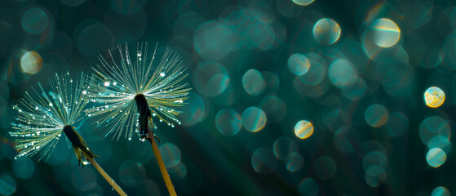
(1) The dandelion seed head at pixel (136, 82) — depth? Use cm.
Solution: 14.5 cm
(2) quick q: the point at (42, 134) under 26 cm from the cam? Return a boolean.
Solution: True
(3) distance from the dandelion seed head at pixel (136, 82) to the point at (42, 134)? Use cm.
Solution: 3.9 cm
